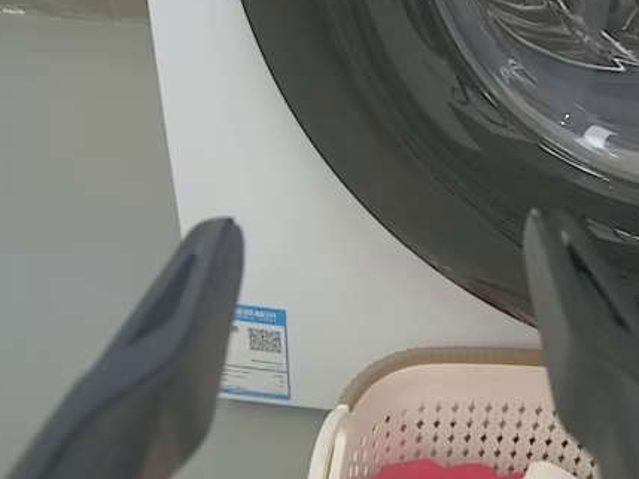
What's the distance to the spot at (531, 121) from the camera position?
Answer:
I'd say 40.8cm.
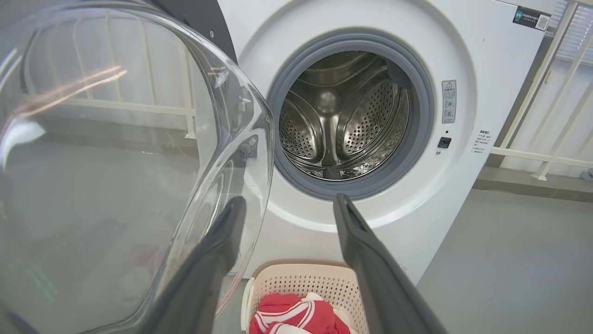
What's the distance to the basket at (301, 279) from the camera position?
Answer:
I'd say 55.0cm.
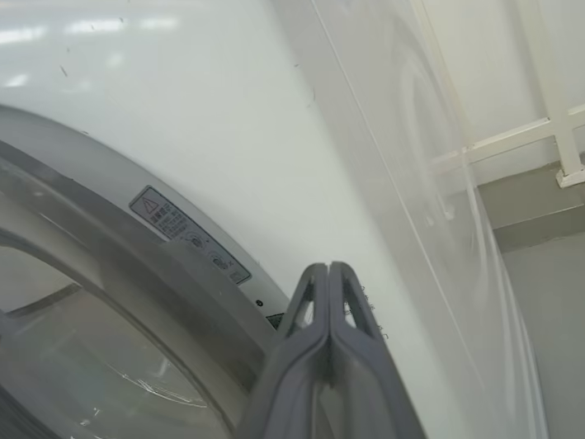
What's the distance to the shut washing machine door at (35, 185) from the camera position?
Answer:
I'd say 16.5cm.
